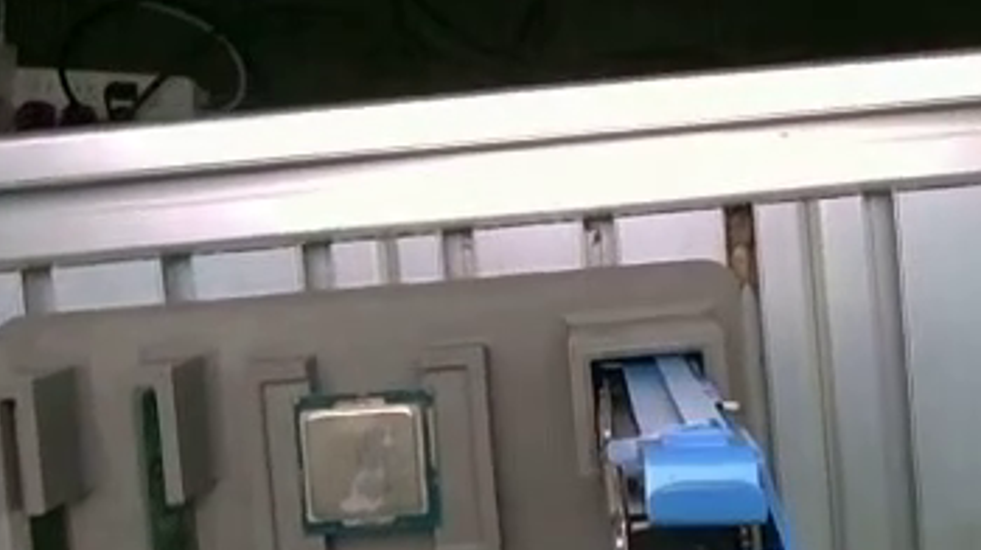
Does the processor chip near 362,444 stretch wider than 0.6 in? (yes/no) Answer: Yes.
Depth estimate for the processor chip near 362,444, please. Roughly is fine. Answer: About 12 in from the camera.
